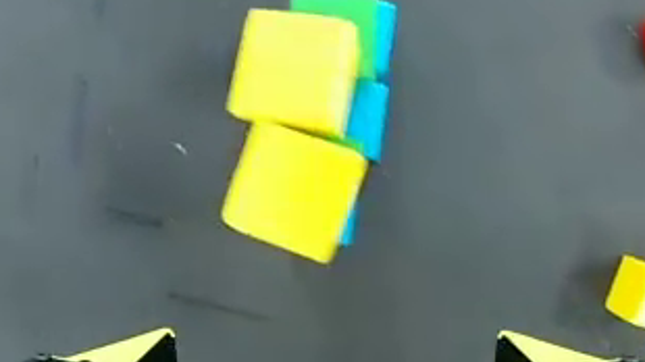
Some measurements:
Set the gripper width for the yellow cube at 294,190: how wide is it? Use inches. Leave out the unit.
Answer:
1.3
